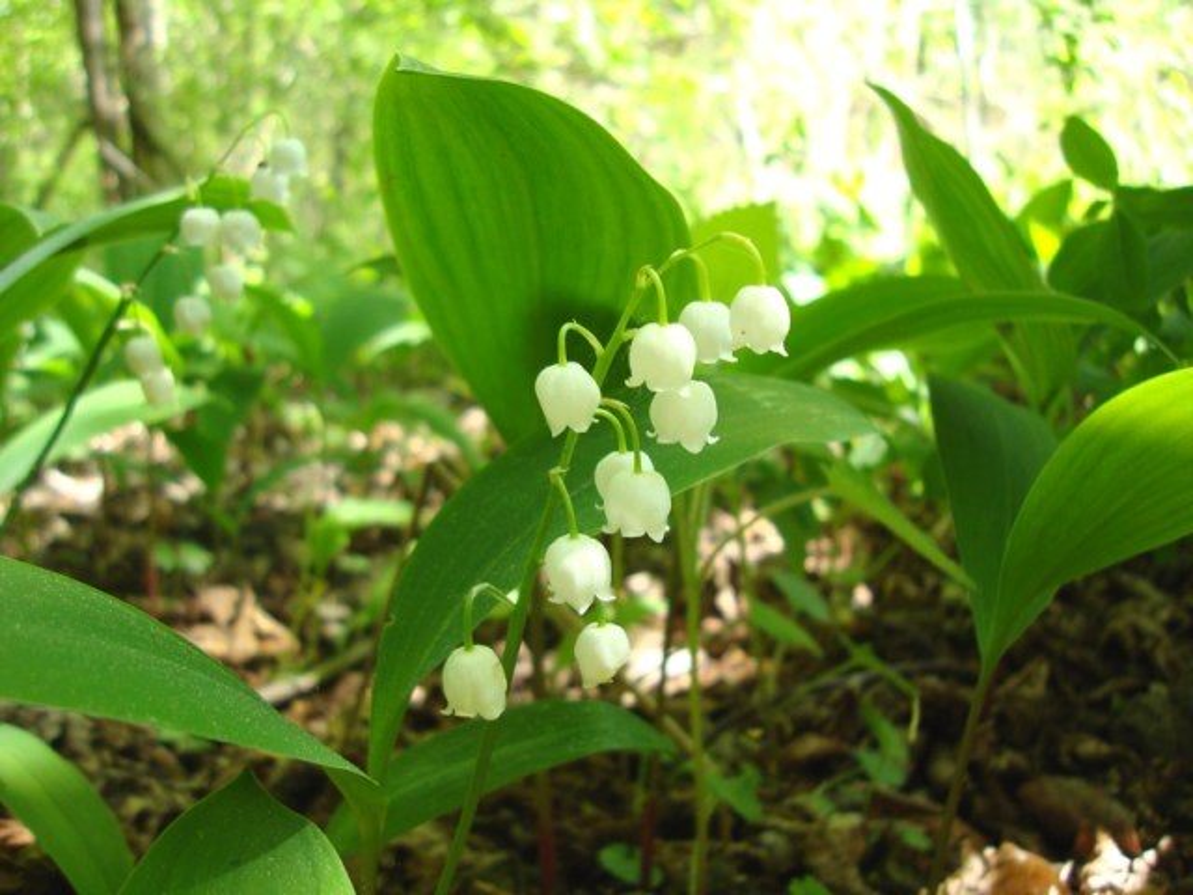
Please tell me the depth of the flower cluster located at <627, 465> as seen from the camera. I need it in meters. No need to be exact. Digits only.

0.19

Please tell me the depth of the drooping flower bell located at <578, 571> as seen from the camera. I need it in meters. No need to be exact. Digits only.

0.18

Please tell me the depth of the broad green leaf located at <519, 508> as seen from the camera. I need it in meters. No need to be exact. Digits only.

0.21

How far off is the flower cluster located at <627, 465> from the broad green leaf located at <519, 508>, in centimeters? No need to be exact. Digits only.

3

